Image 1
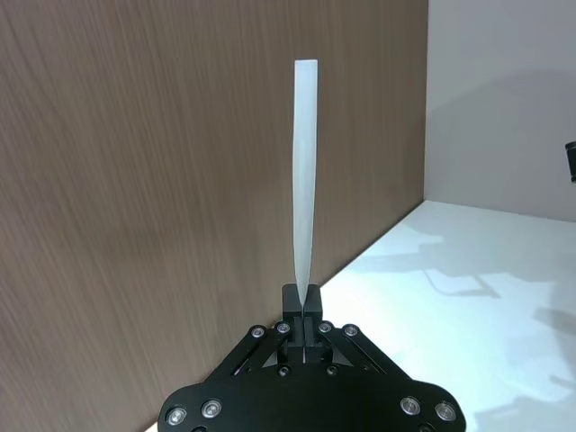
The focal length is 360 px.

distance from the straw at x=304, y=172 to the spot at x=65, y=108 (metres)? 0.202
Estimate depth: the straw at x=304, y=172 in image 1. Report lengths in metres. 0.152
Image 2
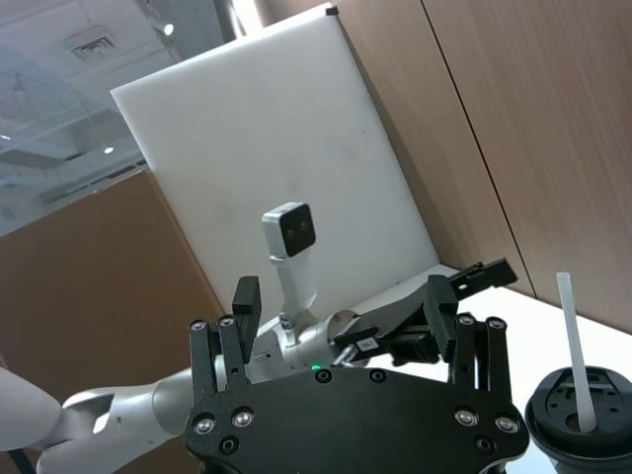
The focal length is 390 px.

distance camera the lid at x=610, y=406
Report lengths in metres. 0.271
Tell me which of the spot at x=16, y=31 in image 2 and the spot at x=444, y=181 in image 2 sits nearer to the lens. spot at x=444, y=181 in image 2
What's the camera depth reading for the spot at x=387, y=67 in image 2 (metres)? 0.737
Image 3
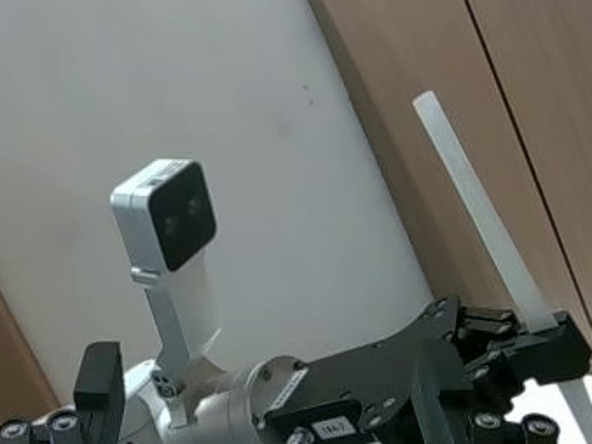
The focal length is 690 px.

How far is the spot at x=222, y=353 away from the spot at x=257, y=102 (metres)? 0.344
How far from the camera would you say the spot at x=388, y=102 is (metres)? 0.836
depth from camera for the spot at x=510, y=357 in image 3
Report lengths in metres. 0.265
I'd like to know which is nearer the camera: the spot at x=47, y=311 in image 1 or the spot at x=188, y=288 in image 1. spot at x=47, y=311 in image 1
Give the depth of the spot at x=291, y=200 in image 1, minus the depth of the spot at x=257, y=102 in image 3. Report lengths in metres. -0.436
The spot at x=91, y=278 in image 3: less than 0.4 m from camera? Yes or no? no
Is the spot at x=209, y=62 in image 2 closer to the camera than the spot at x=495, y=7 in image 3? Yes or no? no
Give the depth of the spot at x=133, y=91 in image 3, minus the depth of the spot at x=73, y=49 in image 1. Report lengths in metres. 0.603
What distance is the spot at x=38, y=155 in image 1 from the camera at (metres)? 0.245
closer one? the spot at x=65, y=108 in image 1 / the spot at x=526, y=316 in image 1 spot at x=65, y=108 in image 1
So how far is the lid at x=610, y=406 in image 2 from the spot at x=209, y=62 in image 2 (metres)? 0.833
